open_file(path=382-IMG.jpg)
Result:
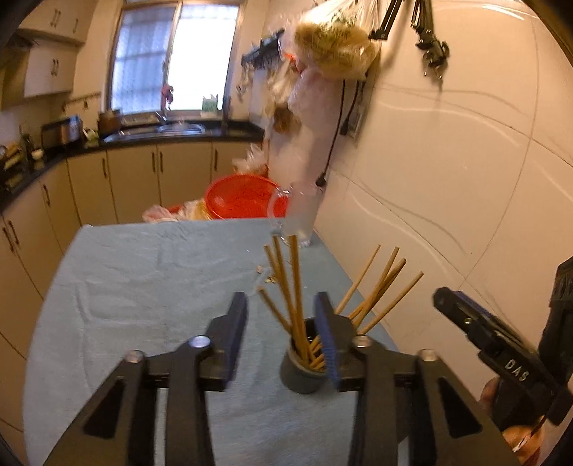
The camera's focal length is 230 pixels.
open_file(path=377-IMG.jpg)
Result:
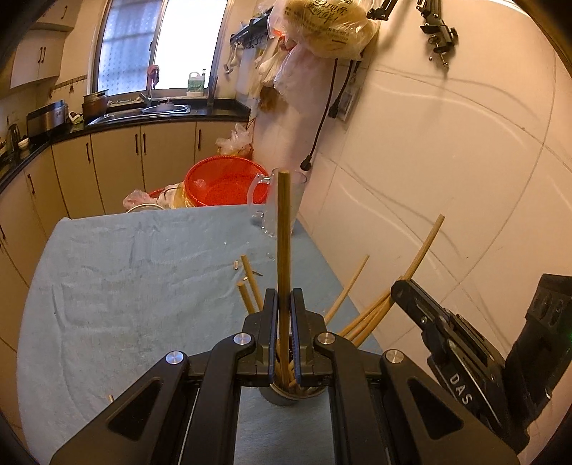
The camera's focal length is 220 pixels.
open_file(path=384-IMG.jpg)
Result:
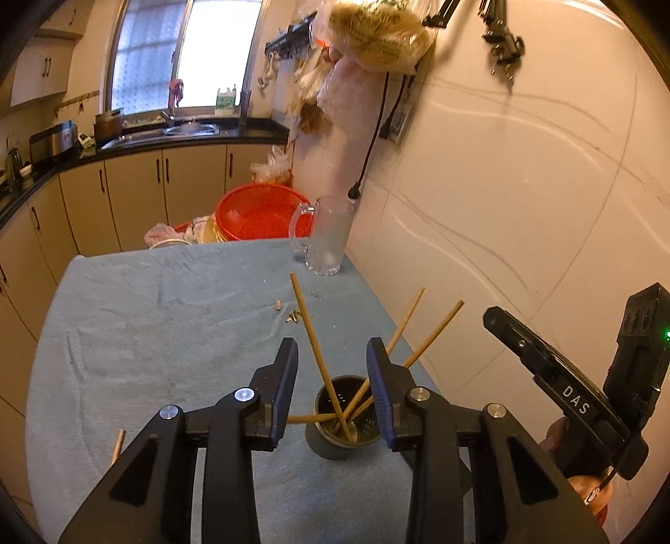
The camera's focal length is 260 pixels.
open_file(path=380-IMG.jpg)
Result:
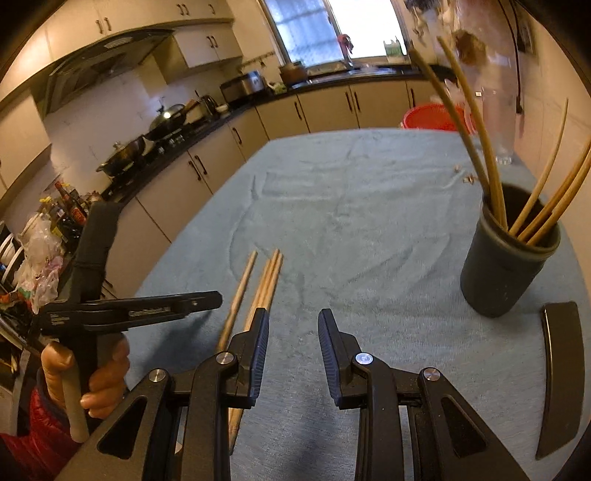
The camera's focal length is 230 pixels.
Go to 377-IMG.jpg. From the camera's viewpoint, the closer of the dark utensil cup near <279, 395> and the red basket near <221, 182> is the dark utensil cup.
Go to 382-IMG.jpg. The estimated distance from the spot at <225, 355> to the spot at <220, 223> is 563 millimetres.
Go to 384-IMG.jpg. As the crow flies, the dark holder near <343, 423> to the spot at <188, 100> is 2087 millimetres.
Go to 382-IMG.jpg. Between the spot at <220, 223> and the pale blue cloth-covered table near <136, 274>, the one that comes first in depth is the pale blue cloth-covered table near <136, 274>.
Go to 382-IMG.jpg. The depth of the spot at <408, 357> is 64 millimetres.
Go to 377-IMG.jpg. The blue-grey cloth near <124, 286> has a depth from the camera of 321 millimetres.
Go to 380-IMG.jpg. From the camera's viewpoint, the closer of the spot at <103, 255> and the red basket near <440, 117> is the spot at <103, 255>.
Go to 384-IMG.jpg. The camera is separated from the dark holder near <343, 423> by 240 millimetres.
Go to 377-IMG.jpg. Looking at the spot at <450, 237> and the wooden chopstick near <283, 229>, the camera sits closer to the wooden chopstick near <283, 229>.
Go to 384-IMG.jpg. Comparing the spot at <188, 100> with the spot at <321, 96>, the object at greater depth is the spot at <188, 100>.
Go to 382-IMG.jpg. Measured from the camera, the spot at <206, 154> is 1352 millimetres away.
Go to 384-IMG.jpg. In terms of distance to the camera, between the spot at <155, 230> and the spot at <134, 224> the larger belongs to the spot at <134, 224>.
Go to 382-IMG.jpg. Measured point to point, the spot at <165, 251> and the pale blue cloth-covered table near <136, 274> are 95 millimetres apart.
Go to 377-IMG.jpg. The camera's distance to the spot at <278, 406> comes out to 245 millimetres.
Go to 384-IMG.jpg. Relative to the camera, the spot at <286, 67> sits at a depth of 1152 millimetres.
